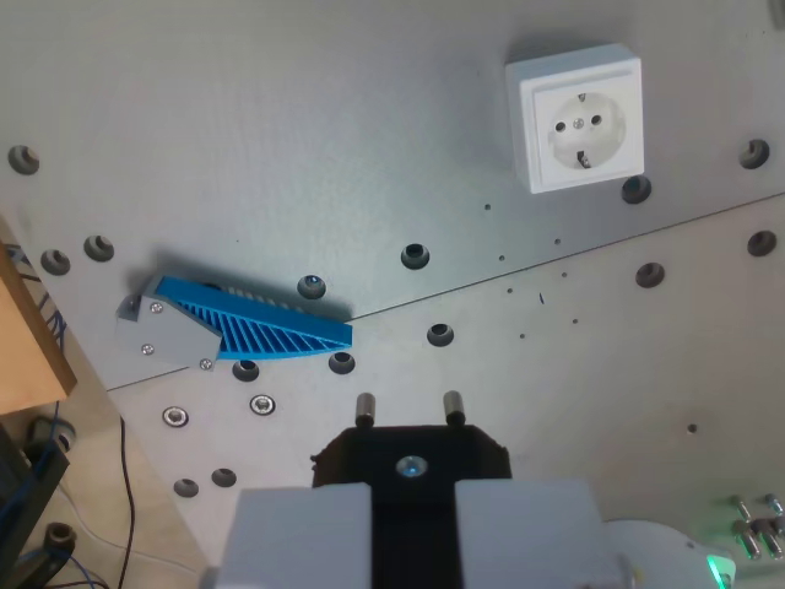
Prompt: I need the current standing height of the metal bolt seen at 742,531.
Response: ~1.0 inches

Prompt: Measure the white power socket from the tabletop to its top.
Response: ~2.1 inches

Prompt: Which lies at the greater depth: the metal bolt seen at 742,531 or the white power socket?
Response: the metal bolt

